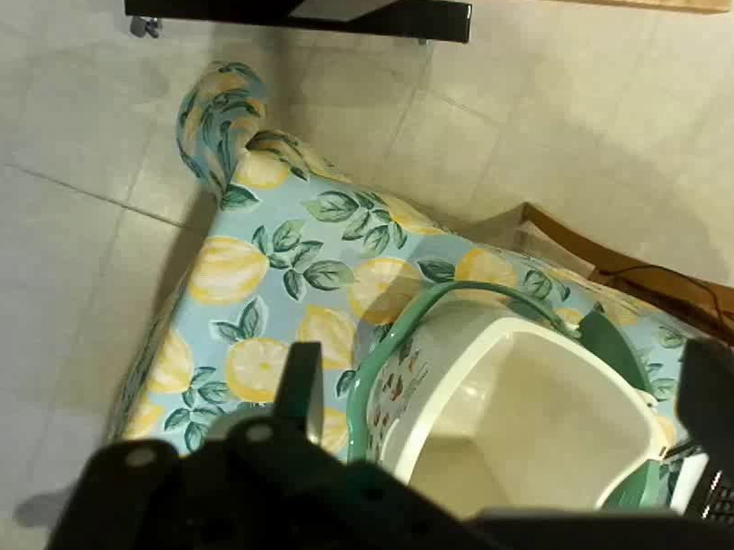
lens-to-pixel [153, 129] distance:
1.36 meters.
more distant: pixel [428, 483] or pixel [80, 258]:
Pixel [80, 258].
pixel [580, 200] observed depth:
1.55 meters.
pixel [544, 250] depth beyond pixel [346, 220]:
0.89 meters.
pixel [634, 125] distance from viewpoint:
1.51 meters.
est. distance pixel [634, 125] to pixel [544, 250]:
0.35 meters.
